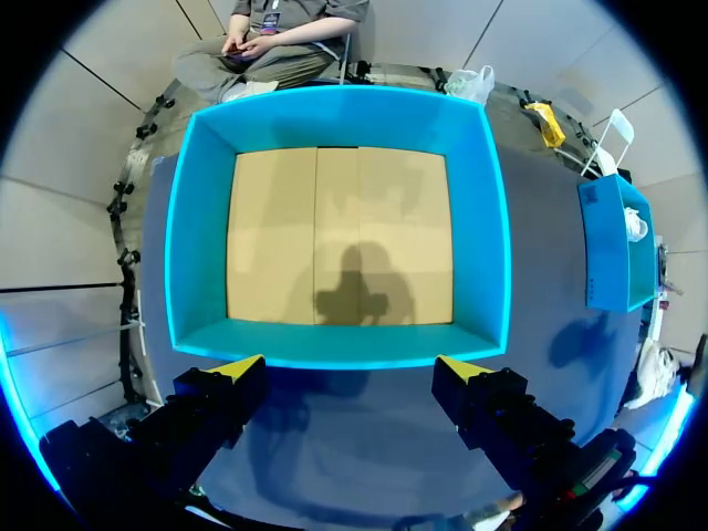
How far back from the lens is pixel (379, 202)?
a. 738 millimetres
b. 338 millimetres
c. 1612 millimetres
d. 155 millimetres
Answer: b.
Estimate how far from the lens pixel (393, 395) is.
a. 1455 millimetres
b. 706 millimetres
c. 342 millimetres
Answer: c.
Does pixel (433, 245) lie farther from the camera than pixel (481, 96)?
a. Yes
b. No
Answer: b.
Guess how far pixel (174, 196) is from the lens.
a. 202 millimetres
b. 107 millimetres
Answer: a.
Which is nearer to the camera, would you say: pixel (202, 247) or pixel (535, 322)?
a. pixel (202, 247)
b. pixel (535, 322)
Answer: a.
In the actual world, pixel (379, 202) is how far from pixel (535, 322)?
a. 935 millimetres
b. 377 millimetres
c. 1473 millimetres
d. 594 millimetres
Answer: b.
